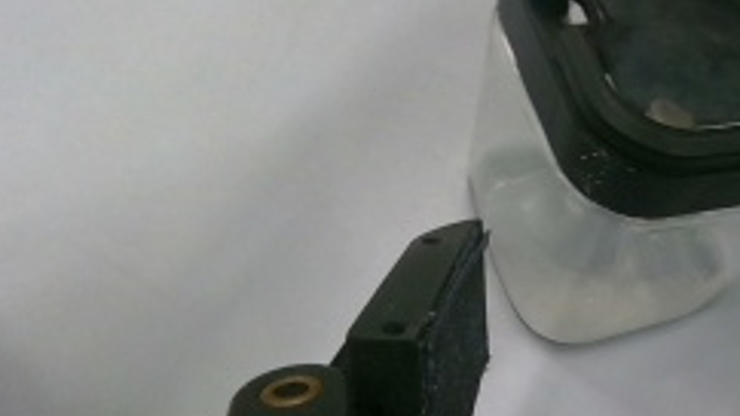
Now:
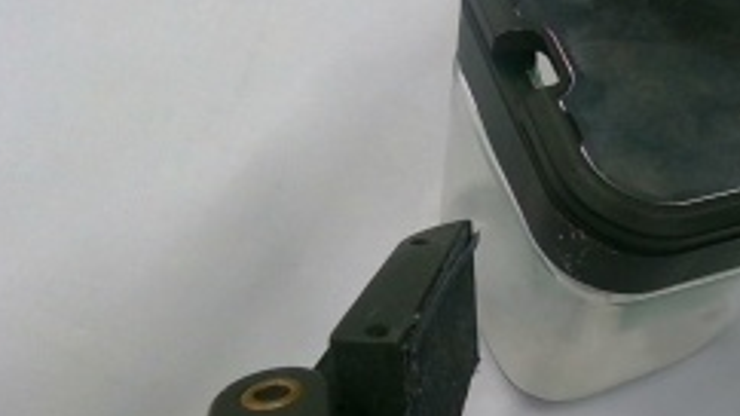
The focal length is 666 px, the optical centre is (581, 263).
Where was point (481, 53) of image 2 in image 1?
[520, 0]
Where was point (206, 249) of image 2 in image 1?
[247, 188]
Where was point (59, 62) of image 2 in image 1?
[117, 11]
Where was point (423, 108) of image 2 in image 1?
[455, 76]
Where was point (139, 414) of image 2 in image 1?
[179, 331]
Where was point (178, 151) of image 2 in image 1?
[225, 98]
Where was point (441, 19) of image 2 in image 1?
out of view
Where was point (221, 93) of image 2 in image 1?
[266, 49]
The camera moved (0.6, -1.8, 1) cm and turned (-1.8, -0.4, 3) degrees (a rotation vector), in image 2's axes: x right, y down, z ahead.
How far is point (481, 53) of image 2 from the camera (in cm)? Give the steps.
Same point in image 1: (520, 0)
Lens distortion: small
Corrected for the turn = (520, 0) rotated by (1.8, 0.4, -3) degrees = (510, -21)
Disparity in y = -21 − 53 = -74 px
Pixels from centre = -21 − 263 = -284 px
Depth = (focal length × move down − pixels from centre × move ahead) / disparity = (666 × (-1.8) − (-284) × 1) / (-74) = (-1198.8 − (-284)) / (-74) = -914.8 / (-74) = 12.4 cm
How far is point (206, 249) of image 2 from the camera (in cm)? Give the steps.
Same point in image 1: (247, 188)
Lens distortion: small
Corrected for the turn = (247, 188) rotated by (1.8, 0.4, -3) degrees = (248, 185)
Disparity in y = 185 − 249 = -64 px
Pixels from centre = 185 − 263 = -78 px
Depth = (focal length × move down − pixels from centre × move ahead) / disparity = (666 × (-1.8) − (-78) × 1) / (-64) = (-1198.8 − (-78)) / (-64) = -1120.8 / (-64) = 17.5 cm
